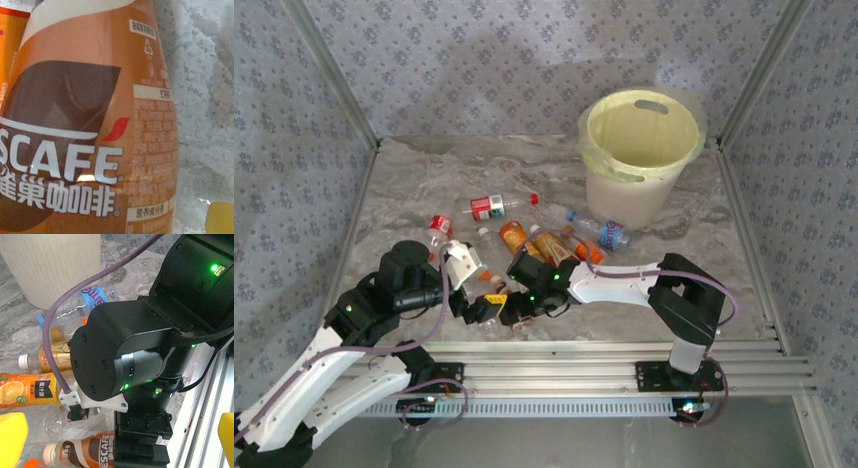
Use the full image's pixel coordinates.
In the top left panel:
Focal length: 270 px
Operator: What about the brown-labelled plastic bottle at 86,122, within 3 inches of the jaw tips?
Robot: yes
